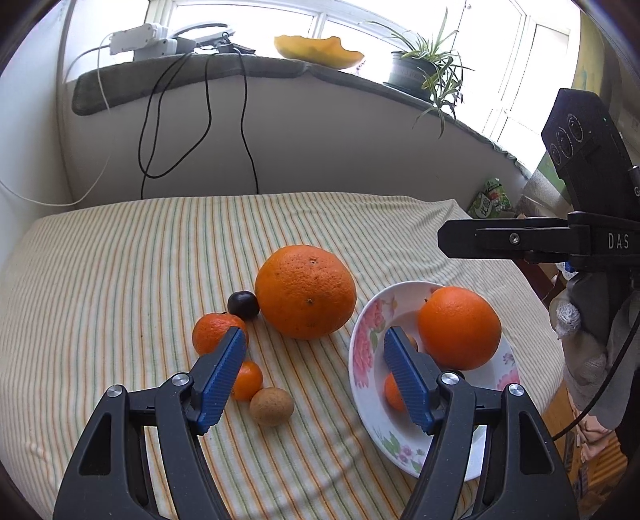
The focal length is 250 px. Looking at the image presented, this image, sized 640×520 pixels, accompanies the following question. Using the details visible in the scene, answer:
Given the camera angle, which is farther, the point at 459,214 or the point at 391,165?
the point at 391,165

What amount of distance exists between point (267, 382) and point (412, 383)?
0.371 feet

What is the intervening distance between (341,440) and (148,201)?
0.335 m

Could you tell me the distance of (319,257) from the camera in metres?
0.176

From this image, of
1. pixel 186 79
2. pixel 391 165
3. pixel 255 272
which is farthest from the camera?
pixel 391 165

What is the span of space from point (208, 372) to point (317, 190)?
49.1 centimetres

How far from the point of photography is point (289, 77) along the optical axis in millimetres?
328

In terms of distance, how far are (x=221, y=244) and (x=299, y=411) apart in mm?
176

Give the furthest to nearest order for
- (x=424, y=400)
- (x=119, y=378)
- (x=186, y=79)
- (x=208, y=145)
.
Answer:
(x=208, y=145) > (x=186, y=79) > (x=119, y=378) > (x=424, y=400)

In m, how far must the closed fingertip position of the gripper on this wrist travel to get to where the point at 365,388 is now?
0.055

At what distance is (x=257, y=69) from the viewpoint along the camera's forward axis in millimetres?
300

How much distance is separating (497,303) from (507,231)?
274mm

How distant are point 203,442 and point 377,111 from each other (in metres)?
0.569

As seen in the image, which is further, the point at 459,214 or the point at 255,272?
the point at 459,214

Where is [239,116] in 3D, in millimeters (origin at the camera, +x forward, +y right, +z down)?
(348, -129, -251)

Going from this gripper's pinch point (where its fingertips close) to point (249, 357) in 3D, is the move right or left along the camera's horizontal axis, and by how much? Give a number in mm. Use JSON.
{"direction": "left", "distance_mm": 48}

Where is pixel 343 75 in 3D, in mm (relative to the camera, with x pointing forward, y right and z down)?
(355, 52, -353)

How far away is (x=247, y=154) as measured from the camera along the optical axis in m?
0.408

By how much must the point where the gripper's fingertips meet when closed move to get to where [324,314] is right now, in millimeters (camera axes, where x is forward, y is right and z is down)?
(27, 6, -3)

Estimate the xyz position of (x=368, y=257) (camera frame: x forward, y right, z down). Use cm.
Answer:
(28.0, 6.1, -0.8)

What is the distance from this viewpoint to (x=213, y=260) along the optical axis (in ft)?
0.731

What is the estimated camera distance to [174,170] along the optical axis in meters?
0.361

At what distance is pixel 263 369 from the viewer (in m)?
0.162

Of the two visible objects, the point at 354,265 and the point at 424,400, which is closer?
the point at 424,400

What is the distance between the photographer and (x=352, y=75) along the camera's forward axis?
36.1 cm

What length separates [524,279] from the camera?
0.337 m

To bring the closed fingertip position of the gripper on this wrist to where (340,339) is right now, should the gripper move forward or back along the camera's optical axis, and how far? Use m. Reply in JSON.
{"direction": "forward", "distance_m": 0.065}
